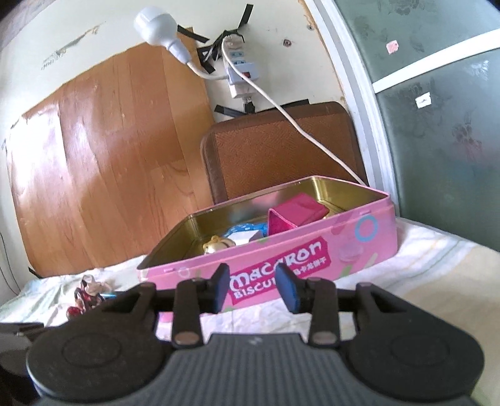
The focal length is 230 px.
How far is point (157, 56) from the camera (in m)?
0.434
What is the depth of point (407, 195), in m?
0.428
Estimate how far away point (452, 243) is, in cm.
17.8
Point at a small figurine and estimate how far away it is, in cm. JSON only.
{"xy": [216, 243], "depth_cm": 28.4}
